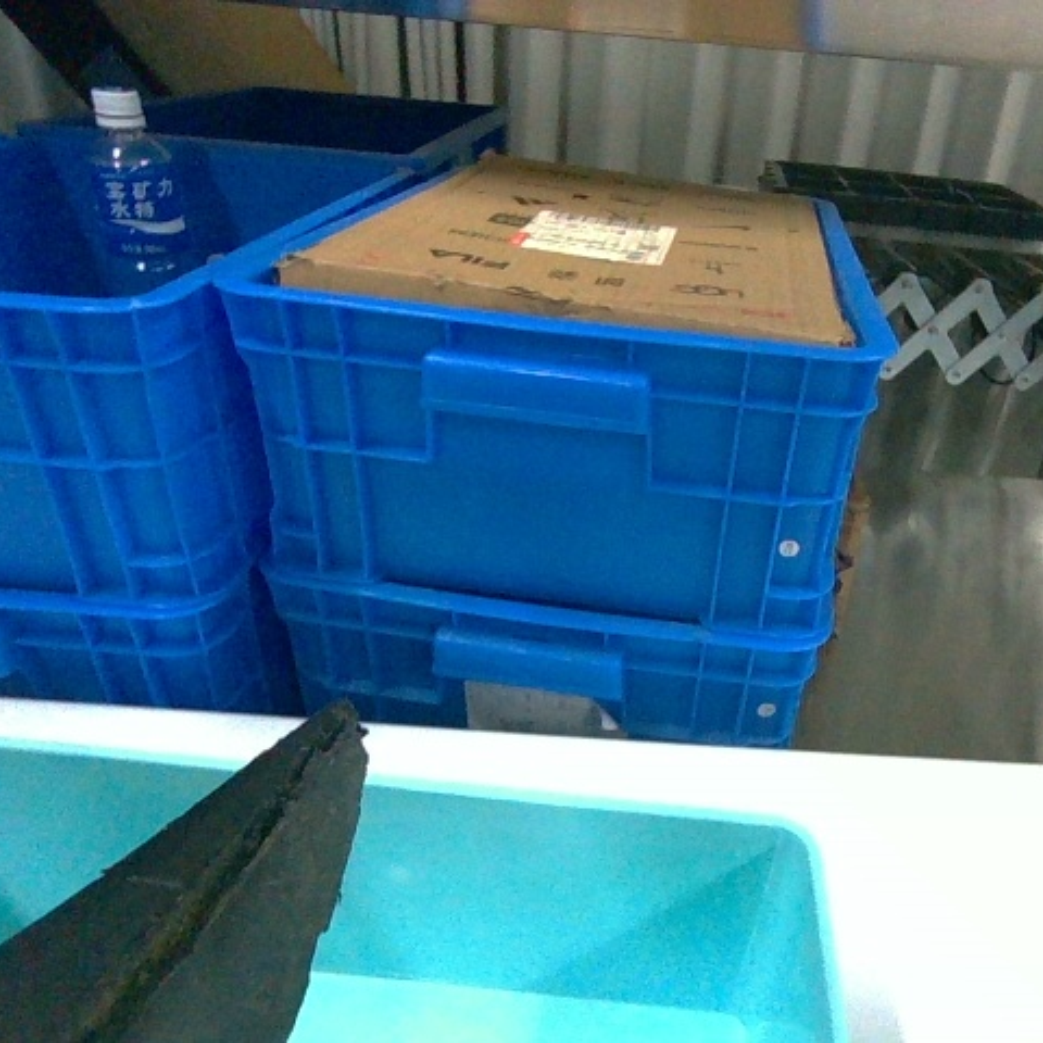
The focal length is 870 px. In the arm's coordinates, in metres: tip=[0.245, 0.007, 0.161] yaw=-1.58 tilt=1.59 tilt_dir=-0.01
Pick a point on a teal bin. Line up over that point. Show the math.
Teal bin: at (507, 918)
Spot straight below the gripper: (695, 945)
Gap right in the image: about -0.049 m
Gap up in the image: about 0.129 m
Image right, in the arm's axes = (cos(yaw), sin(yaw)) = (cos(-1.58), sin(-1.58)) = (-0.009, -1.000)
Image up, in the arm's axes = (-sin(yaw), cos(yaw)) = (1.000, -0.009)
Move = gap right * image right + gap up * image up = -0.049 * (-0.009, -1.000) + 0.129 * (1.000, -0.009) = (0.129, 0.048) m
New position = tip + move = (0.245, 0.007) + (0.129, 0.048) = (0.374, 0.055) m
Distance to move = sqrt(0.129^2 + 0.048^2) = 0.138 m
Lined up before the move (within 0.02 m)? 0.138 >= 0.02, so no
